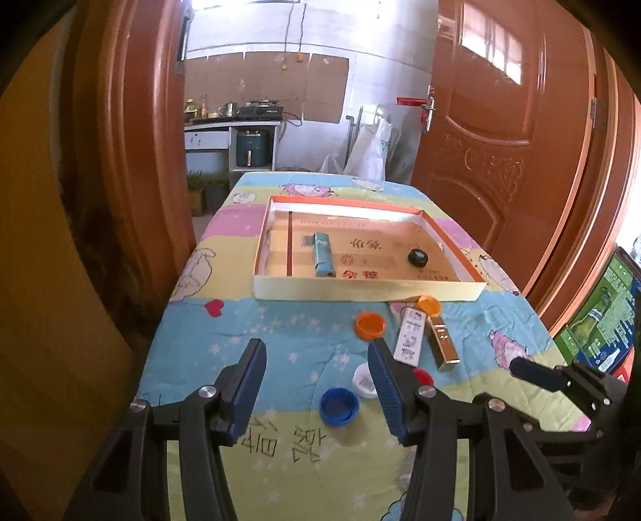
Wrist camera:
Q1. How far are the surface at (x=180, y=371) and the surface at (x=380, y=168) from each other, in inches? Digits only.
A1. 62.1

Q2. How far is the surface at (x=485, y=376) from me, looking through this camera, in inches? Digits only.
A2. 7.9

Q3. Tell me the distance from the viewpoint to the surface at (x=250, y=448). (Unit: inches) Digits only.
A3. 5.5

